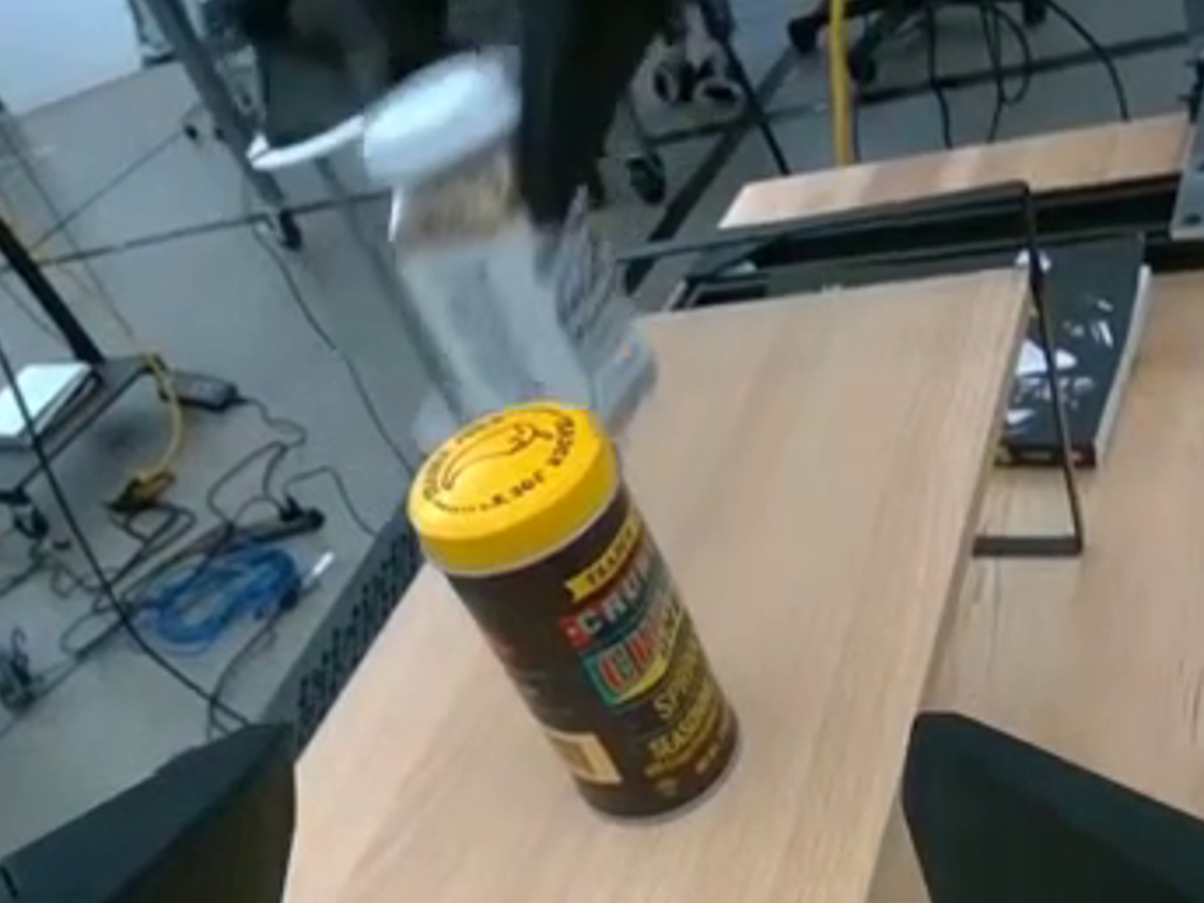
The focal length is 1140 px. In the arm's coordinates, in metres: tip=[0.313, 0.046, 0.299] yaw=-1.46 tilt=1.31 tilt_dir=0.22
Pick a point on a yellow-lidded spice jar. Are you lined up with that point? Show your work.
Yellow-lidded spice jar: pixel (523, 512)
Spot straight below the gripper: below the picture
Error right in the picture ≈ -0.028 m
Error up in the picture ≈ 0.127 m
Picture right, in the arm's axes = (cos(yaw), sin(yaw)) = (cos(-1.46), sin(-1.46)) = (0.111, -0.994)
Picture up, in the arm's axes = (-sin(yaw), cos(yaw)) = (0.994, 0.111)
Move = error right × picture right + error up × picture up = -0.028 × (0.111, -0.994) + 0.127 × (0.994, 0.111) = (0.123, 0.042) m
New position = tip + move = (0.313, 0.046) + (0.123, 0.042) = (0.436, 0.088) m
Length of the move = √(0.123² + 0.042²) = 0.130 m
Lined up (within 0.02 m)? 0.130 ≥ 0.02, so no
